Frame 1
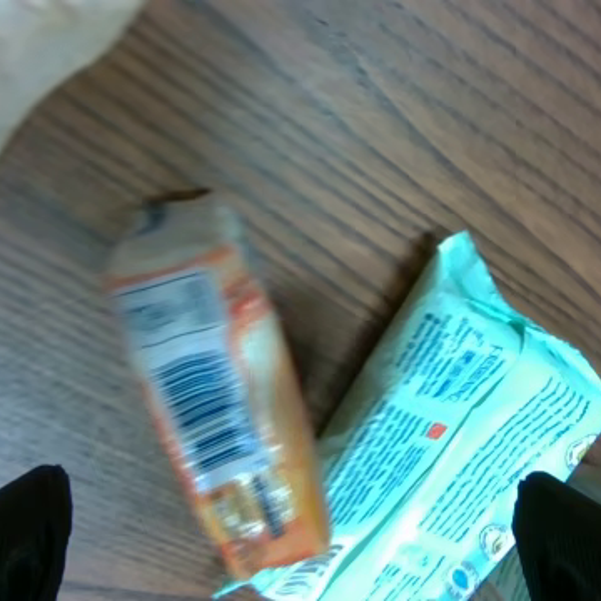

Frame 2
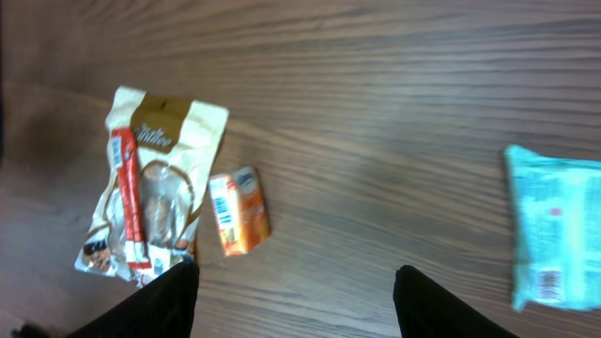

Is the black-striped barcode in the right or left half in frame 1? Left.
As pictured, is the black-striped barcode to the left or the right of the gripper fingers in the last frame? Right.
